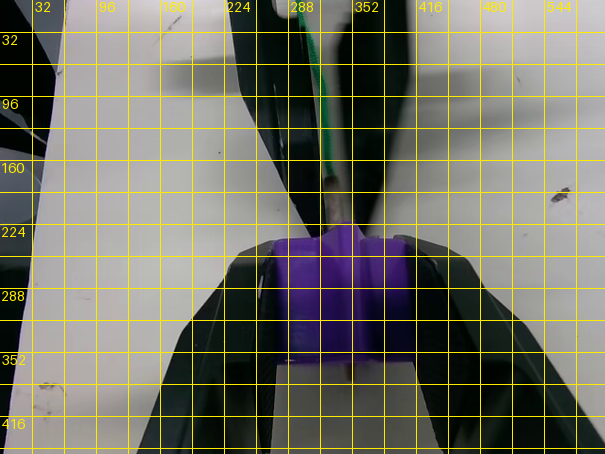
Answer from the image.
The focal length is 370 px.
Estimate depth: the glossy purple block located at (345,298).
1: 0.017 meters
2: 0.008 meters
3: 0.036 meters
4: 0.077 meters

4

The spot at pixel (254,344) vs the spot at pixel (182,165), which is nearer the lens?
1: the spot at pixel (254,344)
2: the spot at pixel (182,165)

1

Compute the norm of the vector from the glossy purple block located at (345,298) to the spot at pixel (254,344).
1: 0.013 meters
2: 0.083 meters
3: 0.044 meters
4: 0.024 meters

4

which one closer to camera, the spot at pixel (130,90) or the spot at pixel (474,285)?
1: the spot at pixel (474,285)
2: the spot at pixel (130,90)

1

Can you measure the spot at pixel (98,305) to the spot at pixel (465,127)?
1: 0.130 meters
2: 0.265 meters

1

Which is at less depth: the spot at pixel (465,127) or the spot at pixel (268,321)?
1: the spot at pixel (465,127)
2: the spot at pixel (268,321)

2

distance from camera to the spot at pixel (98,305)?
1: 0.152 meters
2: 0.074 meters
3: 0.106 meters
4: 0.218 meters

3

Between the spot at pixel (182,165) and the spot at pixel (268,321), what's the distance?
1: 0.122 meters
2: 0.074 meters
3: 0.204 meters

2

